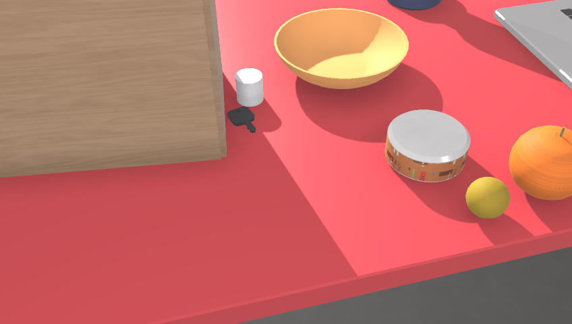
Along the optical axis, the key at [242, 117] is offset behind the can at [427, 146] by 9 cm.
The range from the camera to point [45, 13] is 49 cm.
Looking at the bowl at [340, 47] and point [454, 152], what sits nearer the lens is point [454, 152].
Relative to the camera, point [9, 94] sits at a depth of 53 cm.
